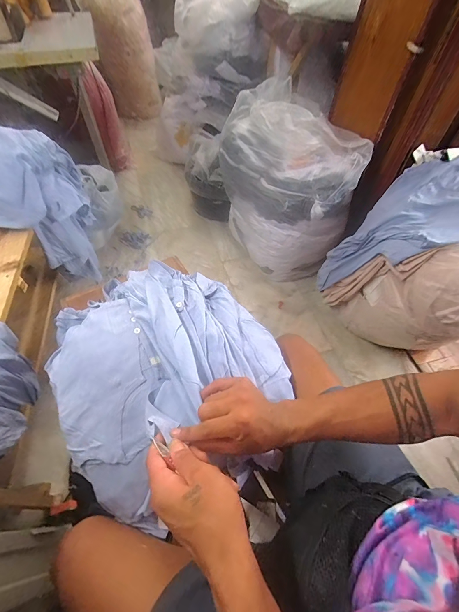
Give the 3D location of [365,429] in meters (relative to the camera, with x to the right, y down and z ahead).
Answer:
(0.174, 0.158, 0.375)

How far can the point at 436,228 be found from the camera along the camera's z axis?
2.890 ft

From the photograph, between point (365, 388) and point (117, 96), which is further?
point (117, 96)

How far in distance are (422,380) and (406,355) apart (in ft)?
3.031

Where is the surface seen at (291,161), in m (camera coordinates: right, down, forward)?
(0.222, -0.516, 1.051)

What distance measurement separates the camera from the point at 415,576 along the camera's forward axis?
0.906ft

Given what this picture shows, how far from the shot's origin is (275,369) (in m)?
0.534

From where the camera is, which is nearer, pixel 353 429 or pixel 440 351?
pixel 353 429

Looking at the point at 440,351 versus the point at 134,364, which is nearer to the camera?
the point at 134,364

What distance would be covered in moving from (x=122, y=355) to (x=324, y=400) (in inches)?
13.15

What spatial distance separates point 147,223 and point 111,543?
1.410 metres

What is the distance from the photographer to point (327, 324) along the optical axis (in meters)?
1.235

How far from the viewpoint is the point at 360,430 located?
37.6 cm

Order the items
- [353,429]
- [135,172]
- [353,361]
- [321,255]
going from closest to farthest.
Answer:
[353,429]
[353,361]
[321,255]
[135,172]

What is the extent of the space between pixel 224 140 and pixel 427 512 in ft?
4.013

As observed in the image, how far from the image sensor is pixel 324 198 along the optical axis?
3.489 feet

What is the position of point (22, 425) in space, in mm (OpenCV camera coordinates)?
(-460, 266, 651)

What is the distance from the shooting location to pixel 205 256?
1471 millimetres

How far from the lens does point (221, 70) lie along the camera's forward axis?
1418 mm

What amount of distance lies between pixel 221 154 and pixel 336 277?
679 millimetres

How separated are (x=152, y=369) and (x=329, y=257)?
848 mm

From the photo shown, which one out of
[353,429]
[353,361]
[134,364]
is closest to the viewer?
[353,429]

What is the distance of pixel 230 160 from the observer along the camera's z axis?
1172 millimetres
